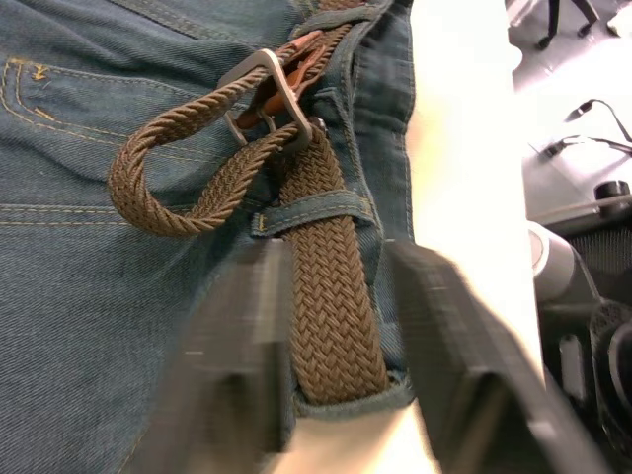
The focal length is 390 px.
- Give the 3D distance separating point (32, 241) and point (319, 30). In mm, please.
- 166 mm
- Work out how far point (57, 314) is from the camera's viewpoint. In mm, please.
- 150 mm
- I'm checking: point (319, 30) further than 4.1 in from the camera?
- yes
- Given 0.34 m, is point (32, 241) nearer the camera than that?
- yes
